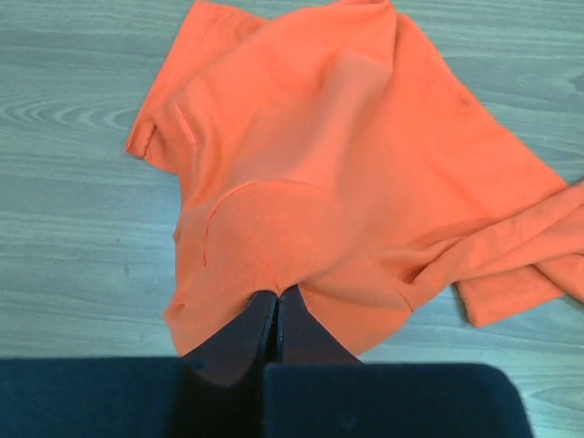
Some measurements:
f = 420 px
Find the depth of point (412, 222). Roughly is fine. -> about 0.35 m
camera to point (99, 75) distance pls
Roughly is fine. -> about 0.38 m
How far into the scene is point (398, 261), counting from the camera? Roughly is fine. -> about 0.35 m
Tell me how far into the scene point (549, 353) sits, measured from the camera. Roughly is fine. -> about 0.35 m
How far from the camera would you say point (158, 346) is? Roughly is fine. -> about 0.34 m
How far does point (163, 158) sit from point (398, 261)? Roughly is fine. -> about 0.22 m
